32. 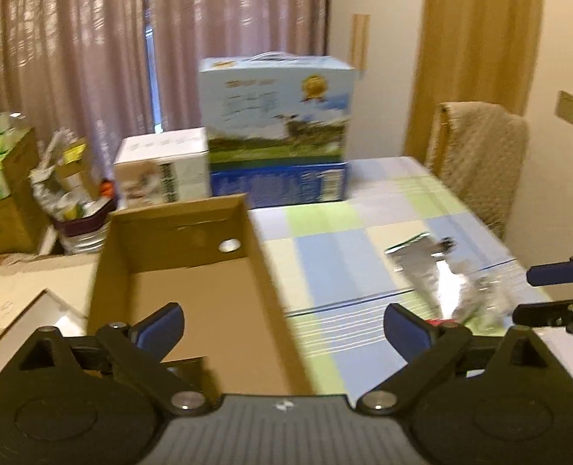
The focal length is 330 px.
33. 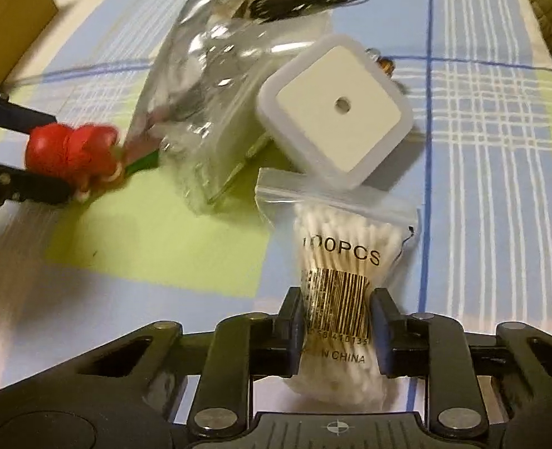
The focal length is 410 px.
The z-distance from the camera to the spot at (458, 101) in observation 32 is 84 cm.
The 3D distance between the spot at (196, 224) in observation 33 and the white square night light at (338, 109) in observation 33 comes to 10 cm.
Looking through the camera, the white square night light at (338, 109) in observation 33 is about 19 cm away.
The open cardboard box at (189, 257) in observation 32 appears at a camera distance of 53 cm.
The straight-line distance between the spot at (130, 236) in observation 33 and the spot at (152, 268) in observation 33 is 3 cm.
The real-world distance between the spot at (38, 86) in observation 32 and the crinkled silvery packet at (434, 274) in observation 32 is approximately 188 cm.
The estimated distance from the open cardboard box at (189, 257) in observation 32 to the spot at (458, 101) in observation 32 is 87 cm.
